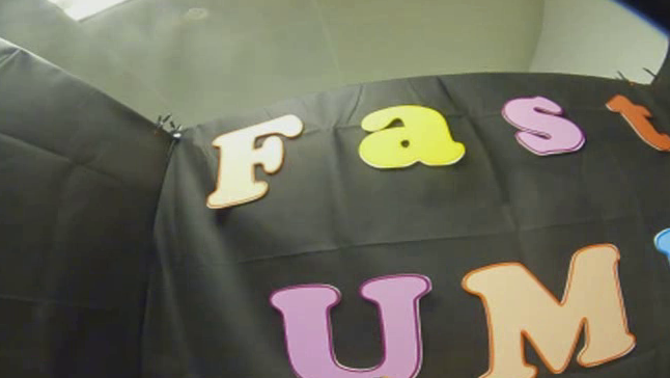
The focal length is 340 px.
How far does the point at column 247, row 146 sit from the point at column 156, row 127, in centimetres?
approx. 37.9 cm
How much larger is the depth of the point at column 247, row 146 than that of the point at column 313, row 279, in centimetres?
approx. 29.5 cm
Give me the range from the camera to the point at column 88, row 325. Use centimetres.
approx. 50.4 cm
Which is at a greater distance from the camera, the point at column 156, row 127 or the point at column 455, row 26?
the point at column 455, row 26
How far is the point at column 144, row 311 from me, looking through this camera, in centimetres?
approx. 67.7 cm
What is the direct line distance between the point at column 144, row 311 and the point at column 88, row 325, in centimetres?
approx. 18.2 cm
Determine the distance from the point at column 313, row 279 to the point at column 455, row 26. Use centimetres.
approx. 202.4 cm
